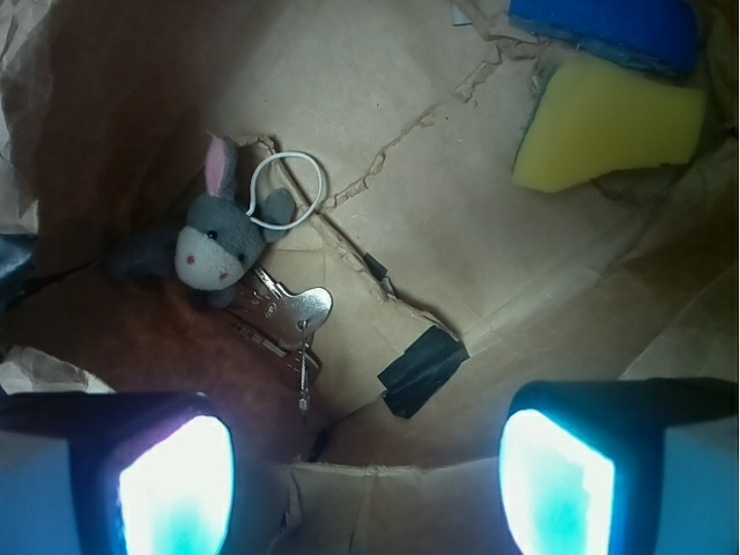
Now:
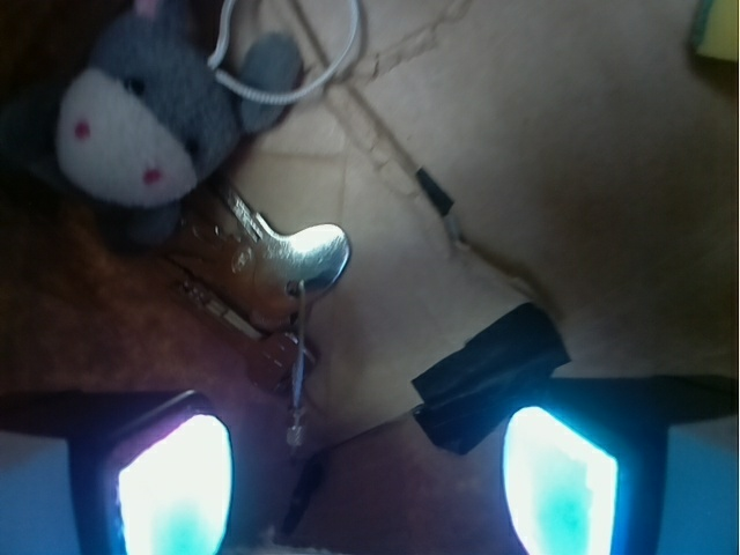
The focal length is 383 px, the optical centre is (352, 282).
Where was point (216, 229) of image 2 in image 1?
[255, 293]
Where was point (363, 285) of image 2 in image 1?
[342, 320]
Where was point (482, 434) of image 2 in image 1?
[420, 405]
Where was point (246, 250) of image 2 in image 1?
[273, 304]
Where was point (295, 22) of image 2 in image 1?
[289, 183]
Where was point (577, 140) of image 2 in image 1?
[452, 231]
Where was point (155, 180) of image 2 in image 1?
[224, 278]
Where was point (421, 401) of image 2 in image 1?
[385, 388]
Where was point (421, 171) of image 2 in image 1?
[366, 255]
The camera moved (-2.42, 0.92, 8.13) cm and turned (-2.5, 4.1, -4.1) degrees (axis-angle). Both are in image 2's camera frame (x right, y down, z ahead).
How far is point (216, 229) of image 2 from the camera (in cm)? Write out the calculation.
In image 1: (255, 293)
Lens distortion: small
Corrected for the turn = (255, 293) rotated by (2.5, -4.1, 4.1) degrees = (225, 268)
Parallax in y = 268 - 229 = 39 px
Pixels from centre = 268 - 282 = -14 px
Depth = (focal length · move down - pixels from centre · move ahead) / parallax = (383 · 0.92 - (-14) · 8.13) / 39 = (352.36 - (-113.82)) / 39 = 466.18 / 39 = 12.0 cm
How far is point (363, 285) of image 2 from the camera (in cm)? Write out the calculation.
In image 1: (342, 320)
Lens distortion: small
Corrected for the turn = (342, 320) rotated by (2.5, -4.1, 4.1) degrees = (312, 302)
Parallax in x = 312 - 363 = -51 px
Pixels from centre = 312 - 352 = -40 px
Depth = (focal length · move right - pixels from centre · move ahead) / parallax = (383 · (-2.42) - (-40) · 8.13) / (-51) = (-926.86 - (-325.2)) / (-51) = -601.66 / (-51) = 11.8 cm
